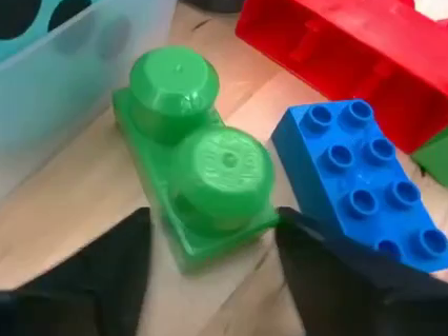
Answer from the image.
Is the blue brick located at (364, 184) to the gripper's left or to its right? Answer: I'm going with right.
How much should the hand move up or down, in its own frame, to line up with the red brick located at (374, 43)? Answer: Shift 5.4 centimetres up.
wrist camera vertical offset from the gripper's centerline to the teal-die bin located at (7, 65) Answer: Go 4.9 centimetres up.
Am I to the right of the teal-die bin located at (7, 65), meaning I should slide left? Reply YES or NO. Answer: YES.
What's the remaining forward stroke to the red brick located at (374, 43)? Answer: Around 3.8 centimetres forward.
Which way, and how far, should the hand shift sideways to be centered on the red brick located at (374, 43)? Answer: Approximately 6.0 centimetres to the right.
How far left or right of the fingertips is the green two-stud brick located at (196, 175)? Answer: Maybe 0.8 centimetres to the left.
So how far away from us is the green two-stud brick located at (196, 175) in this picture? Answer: 8.1 centimetres, roughly.
